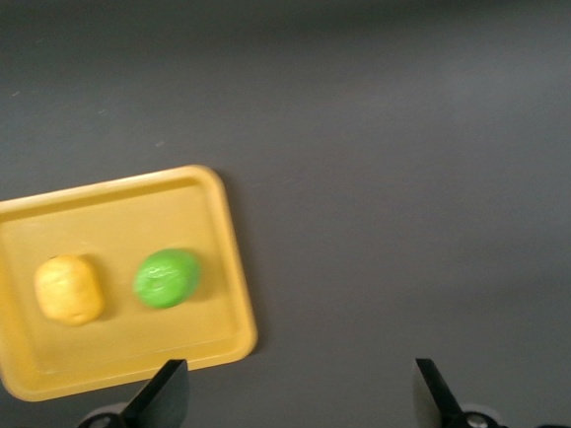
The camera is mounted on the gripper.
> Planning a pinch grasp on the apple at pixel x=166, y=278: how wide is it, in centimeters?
7.6 cm
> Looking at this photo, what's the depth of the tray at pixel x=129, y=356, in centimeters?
52.6 cm
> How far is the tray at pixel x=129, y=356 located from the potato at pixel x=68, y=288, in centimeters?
12.7 cm
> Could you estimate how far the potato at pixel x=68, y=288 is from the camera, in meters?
0.467 m
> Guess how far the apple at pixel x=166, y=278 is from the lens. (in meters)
0.459 m
